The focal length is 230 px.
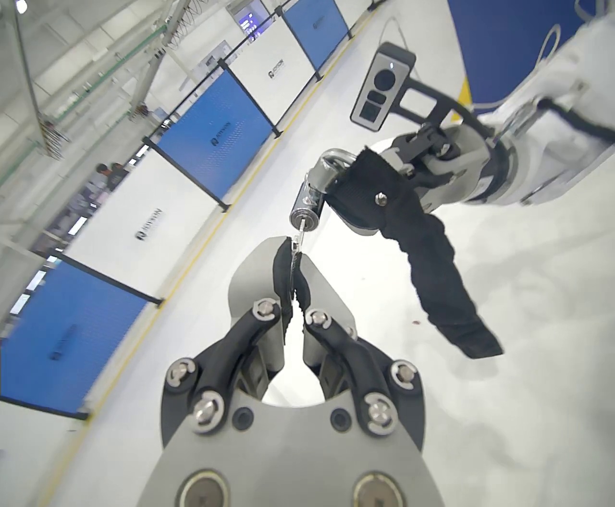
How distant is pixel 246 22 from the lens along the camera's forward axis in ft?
14.477

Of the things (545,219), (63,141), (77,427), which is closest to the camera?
(545,219)

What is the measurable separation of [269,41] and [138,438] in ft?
15.416

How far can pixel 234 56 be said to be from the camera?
9.485 ft

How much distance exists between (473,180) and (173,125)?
10.291 feet

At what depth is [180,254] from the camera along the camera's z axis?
274.0 cm

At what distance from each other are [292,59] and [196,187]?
2.533 meters

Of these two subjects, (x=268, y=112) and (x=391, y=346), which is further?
(x=268, y=112)

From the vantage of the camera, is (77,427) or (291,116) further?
(291,116)

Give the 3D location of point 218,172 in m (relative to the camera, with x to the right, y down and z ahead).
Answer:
(-0.967, -1.094, 2.919)

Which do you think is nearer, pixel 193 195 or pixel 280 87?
pixel 193 195

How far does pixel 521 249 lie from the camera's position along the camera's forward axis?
1.065ft

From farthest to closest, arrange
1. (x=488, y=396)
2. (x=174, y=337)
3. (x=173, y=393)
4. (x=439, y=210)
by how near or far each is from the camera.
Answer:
(x=174, y=337) > (x=439, y=210) > (x=488, y=396) > (x=173, y=393)

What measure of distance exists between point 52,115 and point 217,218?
499.3 cm

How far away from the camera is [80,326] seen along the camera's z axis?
2186 millimetres

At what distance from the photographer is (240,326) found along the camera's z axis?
0.086m

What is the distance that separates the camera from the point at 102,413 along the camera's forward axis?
2.146 meters

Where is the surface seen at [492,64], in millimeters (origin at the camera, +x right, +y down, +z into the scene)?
(707, -690, 738)

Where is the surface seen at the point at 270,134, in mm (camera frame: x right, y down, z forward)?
(-347, -1851, 3411)

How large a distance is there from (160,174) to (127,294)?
1363mm

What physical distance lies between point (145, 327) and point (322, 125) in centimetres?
307.6

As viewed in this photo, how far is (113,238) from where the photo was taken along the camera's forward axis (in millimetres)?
2288

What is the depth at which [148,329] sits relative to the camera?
8.144 ft
